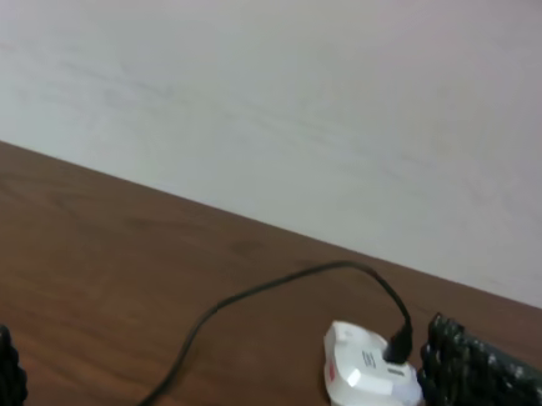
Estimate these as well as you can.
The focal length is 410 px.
**Question:** what's the in-plane offset to the white adapter located at (371, 385) from the tool tip's line
Report lengths in m. Just the number. Count right and up as positive.
**Answer:** [0.124, -0.178]

